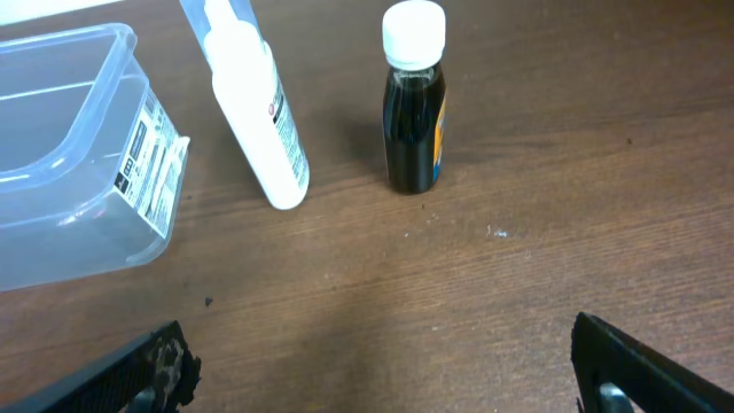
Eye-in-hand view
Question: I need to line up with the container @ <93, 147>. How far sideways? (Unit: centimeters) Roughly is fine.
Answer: Approximately 14 centimeters to the left.

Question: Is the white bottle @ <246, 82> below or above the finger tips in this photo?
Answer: The white bottle @ <246, 82> appears above the finger tips in the photo.

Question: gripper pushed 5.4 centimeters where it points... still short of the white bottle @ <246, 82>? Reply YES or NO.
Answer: YES

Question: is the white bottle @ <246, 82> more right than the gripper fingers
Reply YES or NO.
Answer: NO

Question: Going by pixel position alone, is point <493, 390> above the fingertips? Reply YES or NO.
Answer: NO.

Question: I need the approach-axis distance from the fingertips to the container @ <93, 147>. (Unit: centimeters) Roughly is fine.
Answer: 12 centimeters or so.

